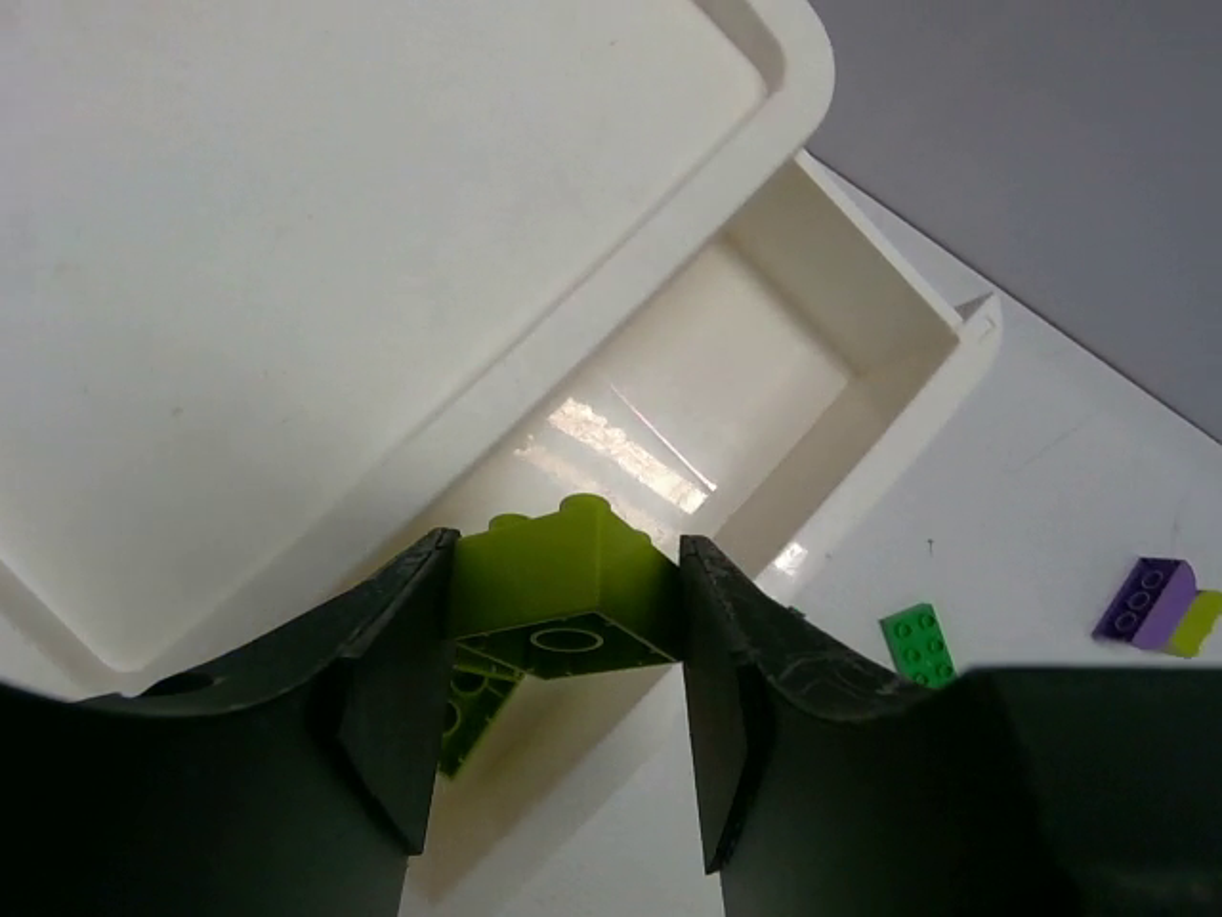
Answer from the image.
What's the camera's distance to the purple lego near [1148, 610] (cm)?
Answer: 45.5 cm
What is the longest measurement of the purple lego near [1148, 610] (cm)?
Answer: 5.9 cm
